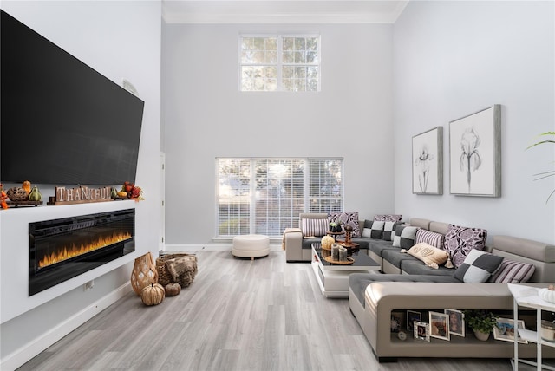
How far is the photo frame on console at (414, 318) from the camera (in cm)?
226.6
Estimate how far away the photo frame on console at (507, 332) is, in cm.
211.5
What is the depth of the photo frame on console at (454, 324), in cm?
218.4
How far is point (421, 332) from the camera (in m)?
2.186
